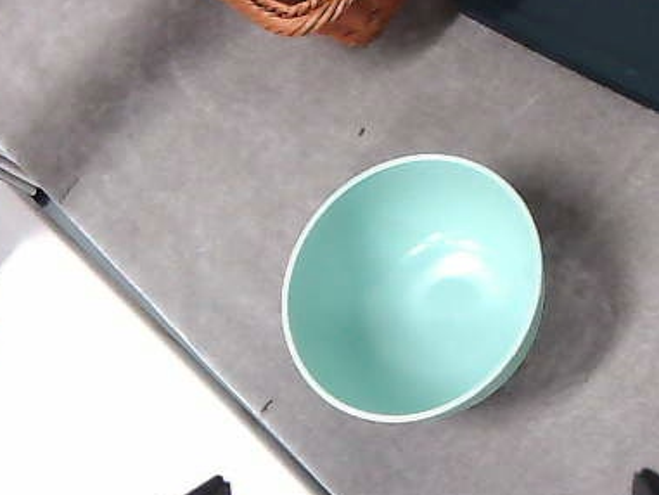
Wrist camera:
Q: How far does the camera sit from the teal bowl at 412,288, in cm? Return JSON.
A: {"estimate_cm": 38.1}
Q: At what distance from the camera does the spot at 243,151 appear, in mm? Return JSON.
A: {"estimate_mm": 477}
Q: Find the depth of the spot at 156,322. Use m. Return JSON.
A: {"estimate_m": 0.466}
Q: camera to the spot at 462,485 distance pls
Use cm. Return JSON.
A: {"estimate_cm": 33.9}
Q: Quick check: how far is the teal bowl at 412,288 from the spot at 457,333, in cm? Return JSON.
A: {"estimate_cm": 3.4}
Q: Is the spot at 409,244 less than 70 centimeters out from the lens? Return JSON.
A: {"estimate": true}
